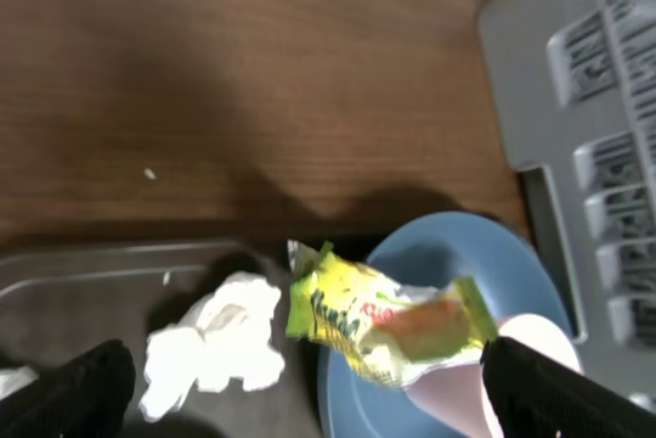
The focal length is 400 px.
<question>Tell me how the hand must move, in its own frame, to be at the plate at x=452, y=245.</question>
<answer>The hand-frame displacement from the fingertips to the plate at x=452, y=245 is 10.7cm right, 7.0cm down and 17.7cm forward.</answer>
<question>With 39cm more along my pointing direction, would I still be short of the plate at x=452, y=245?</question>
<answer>no</answer>
